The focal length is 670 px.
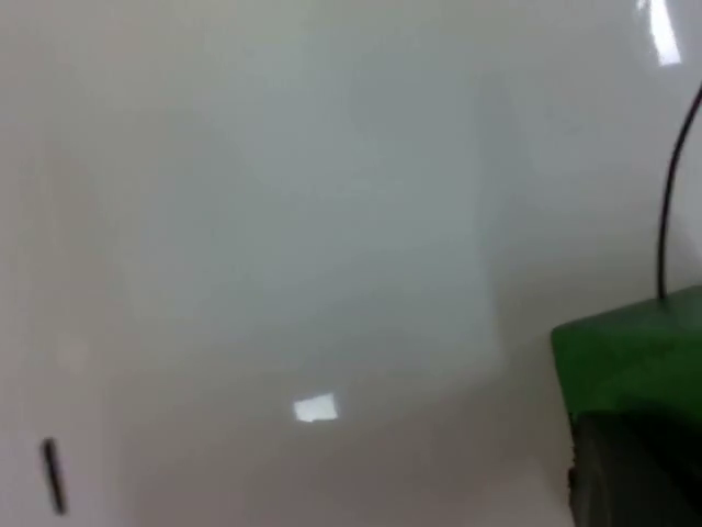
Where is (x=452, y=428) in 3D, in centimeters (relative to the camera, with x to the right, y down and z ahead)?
(2.0, 3.1, 13.9)

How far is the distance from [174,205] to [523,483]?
3.59 inches

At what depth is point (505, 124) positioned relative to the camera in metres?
0.151

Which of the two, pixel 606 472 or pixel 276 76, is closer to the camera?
pixel 606 472

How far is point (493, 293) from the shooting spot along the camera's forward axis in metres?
0.146

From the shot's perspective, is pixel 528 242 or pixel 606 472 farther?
pixel 528 242

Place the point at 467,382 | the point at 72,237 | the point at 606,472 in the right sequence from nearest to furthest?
the point at 606,472, the point at 72,237, the point at 467,382

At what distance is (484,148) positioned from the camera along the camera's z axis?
5.85 inches

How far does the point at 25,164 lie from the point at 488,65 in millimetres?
97

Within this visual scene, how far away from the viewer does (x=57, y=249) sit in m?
0.117

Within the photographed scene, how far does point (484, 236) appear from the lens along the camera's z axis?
146 millimetres

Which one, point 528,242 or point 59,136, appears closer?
point 59,136

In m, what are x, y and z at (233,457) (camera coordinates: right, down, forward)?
(-0.022, 0.033, 0.124)

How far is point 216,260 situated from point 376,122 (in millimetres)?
44

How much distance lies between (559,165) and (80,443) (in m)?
0.115

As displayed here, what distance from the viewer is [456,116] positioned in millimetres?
147

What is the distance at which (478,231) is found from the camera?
0.146 m

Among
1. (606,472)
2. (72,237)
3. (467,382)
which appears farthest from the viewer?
(467,382)

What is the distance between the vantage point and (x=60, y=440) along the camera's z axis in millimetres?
114

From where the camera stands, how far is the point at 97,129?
121mm

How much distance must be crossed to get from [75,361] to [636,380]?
0.315ft

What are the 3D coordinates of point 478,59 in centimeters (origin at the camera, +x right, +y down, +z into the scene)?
(2.7, -4.8, 15.0)
